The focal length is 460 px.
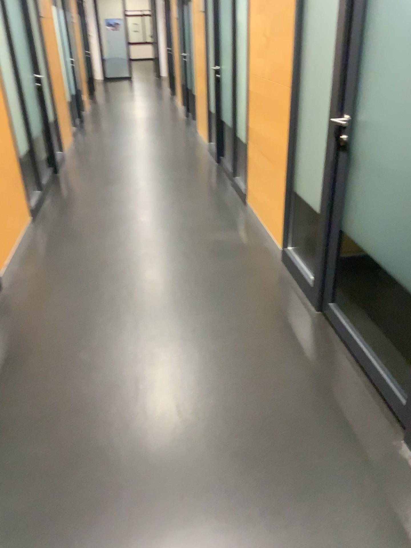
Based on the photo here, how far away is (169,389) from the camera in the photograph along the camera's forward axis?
1.99 m

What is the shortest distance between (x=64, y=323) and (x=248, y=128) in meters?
1.78

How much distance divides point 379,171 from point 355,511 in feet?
3.96

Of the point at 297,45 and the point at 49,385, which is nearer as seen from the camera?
the point at 49,385

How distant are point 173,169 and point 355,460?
3.87 m

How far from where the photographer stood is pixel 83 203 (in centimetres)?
416

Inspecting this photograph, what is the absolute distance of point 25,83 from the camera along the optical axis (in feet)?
15.0

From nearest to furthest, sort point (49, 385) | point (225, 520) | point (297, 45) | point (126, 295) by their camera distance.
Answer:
point (225, 520) < point (49, 385) < point (297, 45) < point (126, 295)

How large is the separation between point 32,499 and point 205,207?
284 centimetres

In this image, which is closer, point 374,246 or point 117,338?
point 374,246

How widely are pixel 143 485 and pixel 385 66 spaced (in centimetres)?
169

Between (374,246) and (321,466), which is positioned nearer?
(321,466)

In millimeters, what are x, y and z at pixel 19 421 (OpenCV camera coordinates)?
(-754, 625, 1850)

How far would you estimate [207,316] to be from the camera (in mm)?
2506

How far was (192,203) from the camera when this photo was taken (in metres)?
4.08

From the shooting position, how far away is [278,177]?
289 cm

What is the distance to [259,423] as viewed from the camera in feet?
5.90

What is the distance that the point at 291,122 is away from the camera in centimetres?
258

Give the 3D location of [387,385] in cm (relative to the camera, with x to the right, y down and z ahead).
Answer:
(75, 48, 186)

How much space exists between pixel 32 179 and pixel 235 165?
2051 millimetres

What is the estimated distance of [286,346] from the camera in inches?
88.2

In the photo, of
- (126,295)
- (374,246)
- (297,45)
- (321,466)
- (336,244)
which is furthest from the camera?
(126,295)

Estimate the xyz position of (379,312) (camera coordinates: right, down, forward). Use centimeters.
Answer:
(93, 24, 243)
